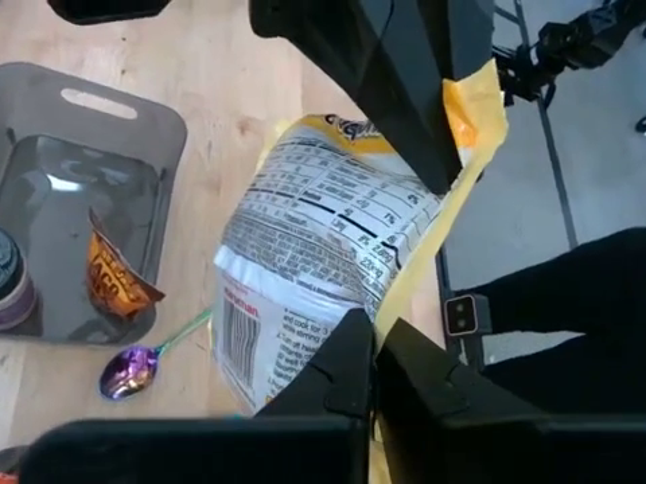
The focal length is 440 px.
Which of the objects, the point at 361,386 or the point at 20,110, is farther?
the point at 20,110

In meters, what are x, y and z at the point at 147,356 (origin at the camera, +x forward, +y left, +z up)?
(0.348, 0.141, -0.092)

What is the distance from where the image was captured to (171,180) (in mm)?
405

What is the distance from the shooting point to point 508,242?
2.038 metres

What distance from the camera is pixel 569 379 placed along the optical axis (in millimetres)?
954

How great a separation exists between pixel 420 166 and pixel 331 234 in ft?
0.097

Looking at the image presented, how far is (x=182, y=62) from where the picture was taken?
0.476 metres

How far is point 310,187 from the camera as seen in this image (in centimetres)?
13.3

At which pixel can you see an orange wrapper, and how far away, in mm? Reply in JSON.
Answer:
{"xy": [112, 274], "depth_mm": 283}

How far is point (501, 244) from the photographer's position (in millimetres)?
2008

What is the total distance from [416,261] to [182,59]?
46.2cm

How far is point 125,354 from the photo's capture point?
0.339m

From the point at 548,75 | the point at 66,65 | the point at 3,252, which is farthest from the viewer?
the point at 548,75

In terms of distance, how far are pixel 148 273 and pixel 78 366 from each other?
0.300ft

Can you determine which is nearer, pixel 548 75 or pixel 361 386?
pixel 361 386

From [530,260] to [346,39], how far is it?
219.3cm

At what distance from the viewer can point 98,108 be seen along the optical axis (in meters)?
0.356

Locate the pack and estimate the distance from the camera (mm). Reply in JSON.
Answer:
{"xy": [320, 288], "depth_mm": 115}

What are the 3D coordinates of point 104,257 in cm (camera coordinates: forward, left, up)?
(28.1, 14.2, -1.0)
